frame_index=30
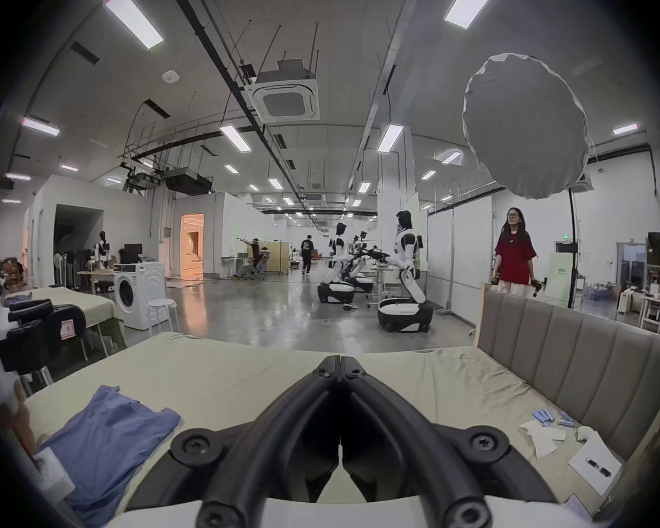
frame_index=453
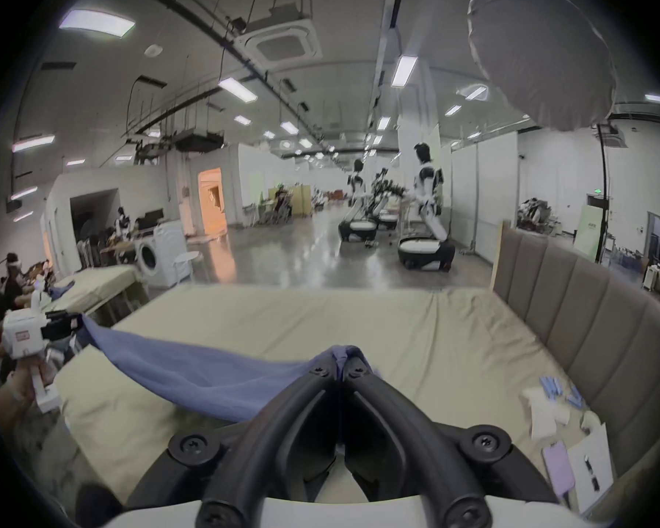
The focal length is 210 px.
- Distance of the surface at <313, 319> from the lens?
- Around 80.9 centimeters.
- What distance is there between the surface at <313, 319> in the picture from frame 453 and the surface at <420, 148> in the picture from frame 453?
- Around 234.6 centimeters.
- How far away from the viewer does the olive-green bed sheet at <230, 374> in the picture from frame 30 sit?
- Around 74.1 centimeters.
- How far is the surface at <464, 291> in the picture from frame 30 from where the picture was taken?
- Around 274.2 centimeters.
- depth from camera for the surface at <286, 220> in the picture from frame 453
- Around 733.9 centimeters.
